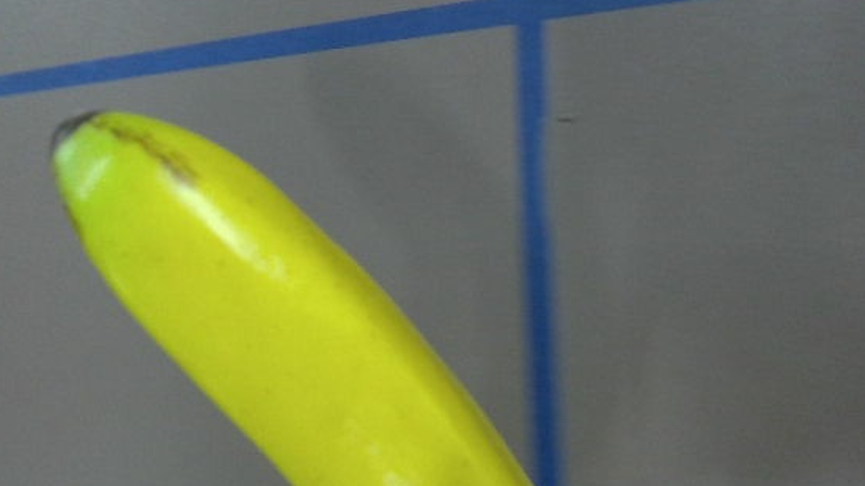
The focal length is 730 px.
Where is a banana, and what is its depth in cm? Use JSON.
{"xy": [260, 307], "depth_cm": 12.3}
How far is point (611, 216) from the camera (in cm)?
23.3
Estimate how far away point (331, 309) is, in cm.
12.4
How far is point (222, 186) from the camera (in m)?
0.13
